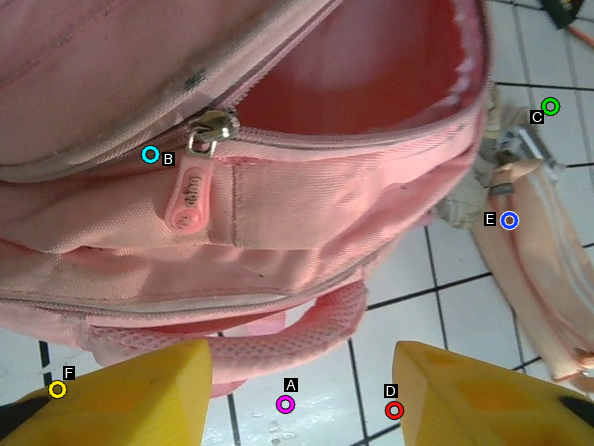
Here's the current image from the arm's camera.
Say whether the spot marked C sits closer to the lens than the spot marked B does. no
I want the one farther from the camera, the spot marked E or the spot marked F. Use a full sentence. Depth comparison of the spot marked E and the spot marked F: the farther is the spot marked E.
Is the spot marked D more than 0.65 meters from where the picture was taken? no
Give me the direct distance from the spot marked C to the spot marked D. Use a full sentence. The distance from the spot marked C to the spot marked D is 0.402 meters.
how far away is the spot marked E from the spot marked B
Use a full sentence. The Euclidean distance from the spot marked B to the spot marked E measures 0.338 meters.
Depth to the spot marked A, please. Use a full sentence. The depth of the spot marked A is 0.262 meters.
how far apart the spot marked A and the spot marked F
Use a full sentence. The vector from the spot marked A to the spot marked F has a length of 0.222 meters.
